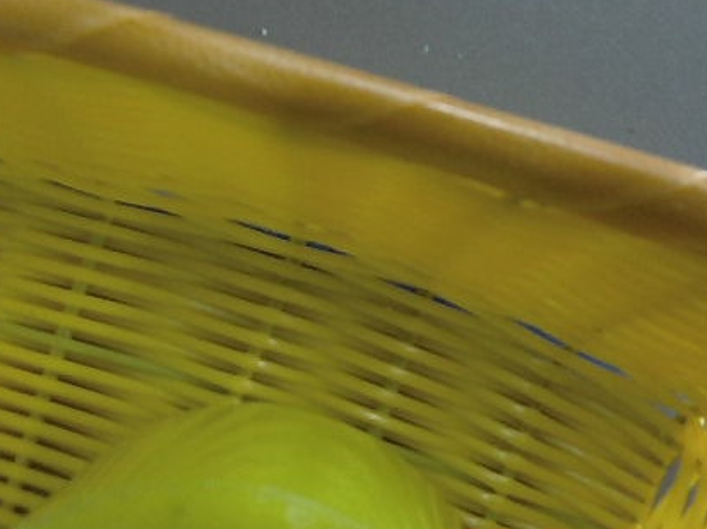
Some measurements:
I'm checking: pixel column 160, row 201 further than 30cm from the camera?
no
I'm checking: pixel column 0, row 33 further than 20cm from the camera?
no
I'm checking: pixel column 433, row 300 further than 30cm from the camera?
no
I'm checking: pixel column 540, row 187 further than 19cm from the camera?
no
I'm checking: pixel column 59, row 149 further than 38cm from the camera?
no
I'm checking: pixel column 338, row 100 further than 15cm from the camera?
no
